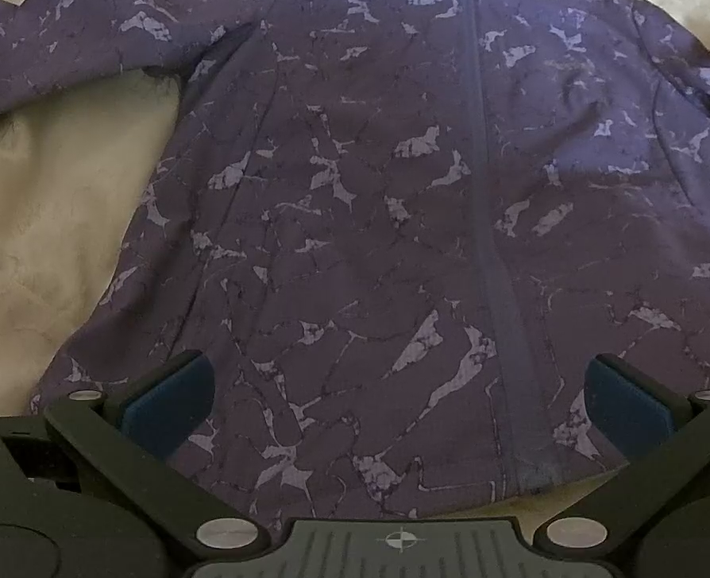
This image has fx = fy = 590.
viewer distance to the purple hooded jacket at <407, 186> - 352 mm
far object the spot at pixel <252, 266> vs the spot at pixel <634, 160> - the spot at pixel <634, 160>
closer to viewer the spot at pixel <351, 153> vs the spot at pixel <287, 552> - the spot at pixel <287, 552>
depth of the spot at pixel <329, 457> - 268 mm
